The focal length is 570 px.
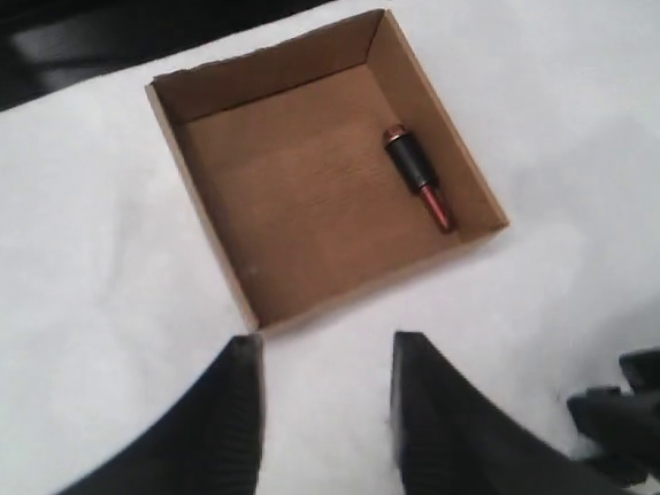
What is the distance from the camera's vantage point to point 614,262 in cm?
36.5

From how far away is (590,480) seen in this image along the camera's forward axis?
0.07 m

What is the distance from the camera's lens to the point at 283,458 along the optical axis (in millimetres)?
314

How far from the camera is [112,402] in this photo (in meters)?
0.31

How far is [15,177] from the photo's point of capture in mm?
337

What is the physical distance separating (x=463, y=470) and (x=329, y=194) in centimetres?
29.2

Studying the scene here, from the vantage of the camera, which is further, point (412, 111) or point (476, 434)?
point (412, 111)

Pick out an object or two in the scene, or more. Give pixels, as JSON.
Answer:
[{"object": "open cardboard box", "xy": [213, 210]}]

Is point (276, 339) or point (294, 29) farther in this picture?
point (294, 29)

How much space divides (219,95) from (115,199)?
8.9 centimetres

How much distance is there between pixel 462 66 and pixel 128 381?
11.65 inches

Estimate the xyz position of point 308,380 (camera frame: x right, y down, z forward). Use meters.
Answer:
(-0.012, 0.075, 0.326)

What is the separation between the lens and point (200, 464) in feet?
0.24

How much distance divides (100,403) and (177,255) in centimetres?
8.9

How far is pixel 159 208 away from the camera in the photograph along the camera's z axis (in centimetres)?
34.2

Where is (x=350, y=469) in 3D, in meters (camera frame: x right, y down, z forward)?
(0.011, 0.120, 0.316)

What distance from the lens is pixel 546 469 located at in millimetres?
71

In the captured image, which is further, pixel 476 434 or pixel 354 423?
pixel 354 423
